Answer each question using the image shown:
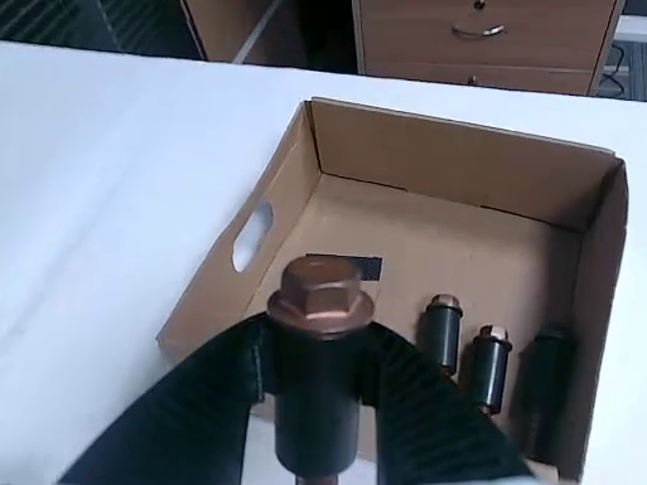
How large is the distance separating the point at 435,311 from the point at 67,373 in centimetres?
21.8

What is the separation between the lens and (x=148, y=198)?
0.422 m

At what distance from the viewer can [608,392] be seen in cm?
29.0

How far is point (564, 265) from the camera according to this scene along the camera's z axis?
0.338 m

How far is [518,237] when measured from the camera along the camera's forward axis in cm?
35.3

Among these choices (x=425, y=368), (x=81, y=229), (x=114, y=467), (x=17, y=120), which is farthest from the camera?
(x=17, y=120)

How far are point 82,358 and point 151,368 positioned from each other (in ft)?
0.150

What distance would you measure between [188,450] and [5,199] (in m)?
0.419

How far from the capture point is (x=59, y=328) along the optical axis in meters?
0.361

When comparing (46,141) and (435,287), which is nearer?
(435,287)

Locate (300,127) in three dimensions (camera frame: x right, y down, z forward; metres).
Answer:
(-0.015, -0.076, 0.379)

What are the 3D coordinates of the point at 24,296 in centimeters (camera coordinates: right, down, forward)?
(-19.6, 3.6, 38.0)

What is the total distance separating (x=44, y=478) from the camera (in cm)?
30.2

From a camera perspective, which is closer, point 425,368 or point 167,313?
point 425,368

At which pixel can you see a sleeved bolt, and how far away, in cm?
(317, 384), 12.8 cm

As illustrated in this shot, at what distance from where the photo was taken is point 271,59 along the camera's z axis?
1.475 meters

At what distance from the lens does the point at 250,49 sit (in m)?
1.383

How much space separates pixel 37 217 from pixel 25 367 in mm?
127
